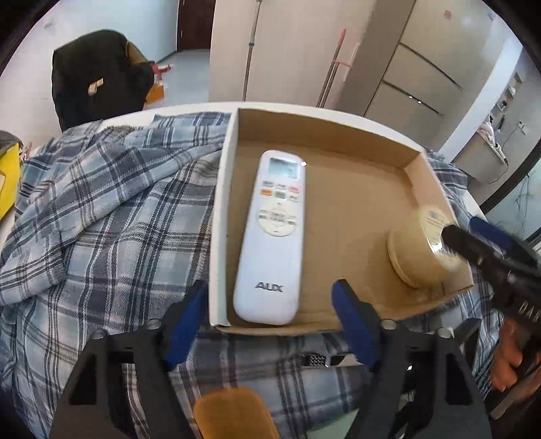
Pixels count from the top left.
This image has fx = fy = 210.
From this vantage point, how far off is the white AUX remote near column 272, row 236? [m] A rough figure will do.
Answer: That's 0.14 metres.
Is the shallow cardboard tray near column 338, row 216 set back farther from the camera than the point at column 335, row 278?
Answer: yes
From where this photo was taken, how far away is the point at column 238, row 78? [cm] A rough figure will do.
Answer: It's about 113 centimetres away.
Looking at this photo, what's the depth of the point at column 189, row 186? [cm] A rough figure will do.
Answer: Maybe 17 centimetres.
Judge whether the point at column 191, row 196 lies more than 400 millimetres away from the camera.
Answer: no
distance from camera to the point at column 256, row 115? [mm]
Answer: Approximately 169 millimetres.
